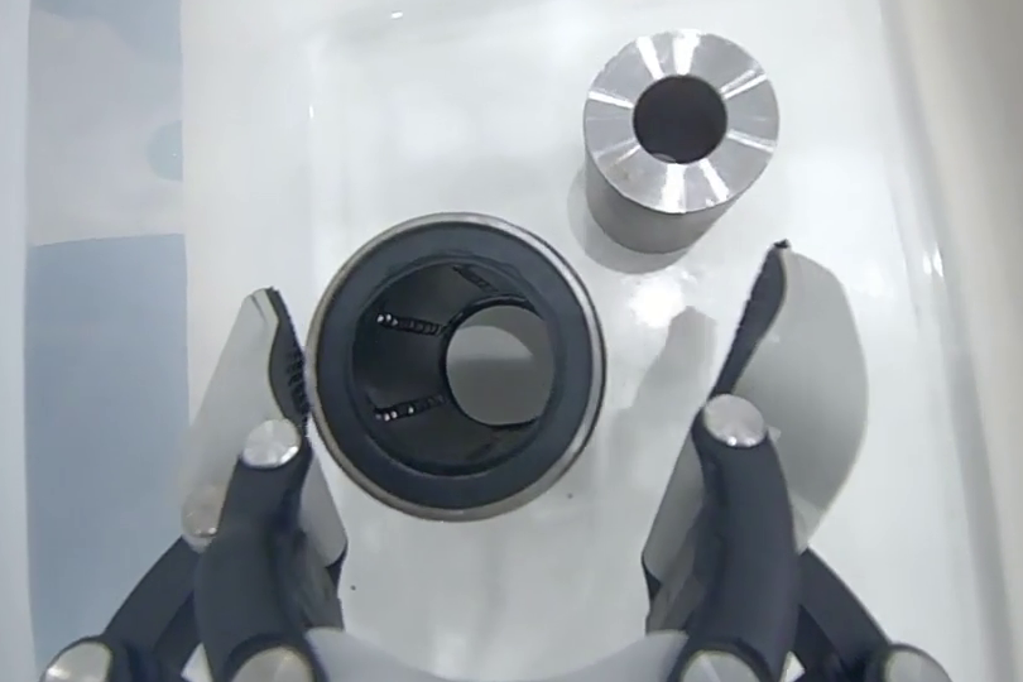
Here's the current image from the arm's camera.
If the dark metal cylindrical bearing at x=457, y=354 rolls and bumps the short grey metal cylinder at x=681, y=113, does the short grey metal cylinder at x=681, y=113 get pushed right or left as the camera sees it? right
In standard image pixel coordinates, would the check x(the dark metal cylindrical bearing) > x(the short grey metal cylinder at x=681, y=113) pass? no
